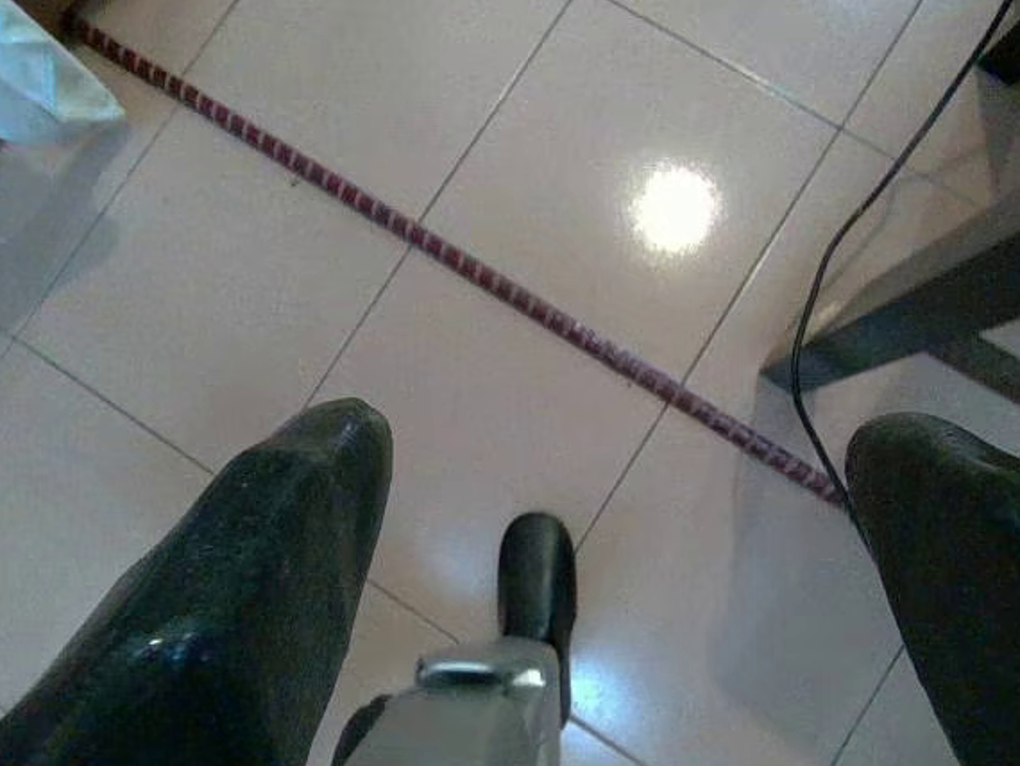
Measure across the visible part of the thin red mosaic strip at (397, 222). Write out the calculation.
Real span ≈ 90.2 cm
Opposite edges: (69, 20), (836, 494)
Span in the image = √((836 − 69)² + (494 − 20)²) = 902 px
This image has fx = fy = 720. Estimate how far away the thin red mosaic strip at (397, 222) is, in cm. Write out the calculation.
Depth = focal length × real span ÷ span in the image = 720 × 90.2 ÷ 902 = 72.0 cm
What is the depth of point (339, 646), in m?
0.09
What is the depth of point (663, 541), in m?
0.66
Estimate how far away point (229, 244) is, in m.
0.70
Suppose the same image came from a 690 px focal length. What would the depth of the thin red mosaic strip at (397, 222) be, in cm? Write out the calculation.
Depth = focal length × real span ÷ span in the image = 690 × 90.2 ÷ 902 = 69.0 cm
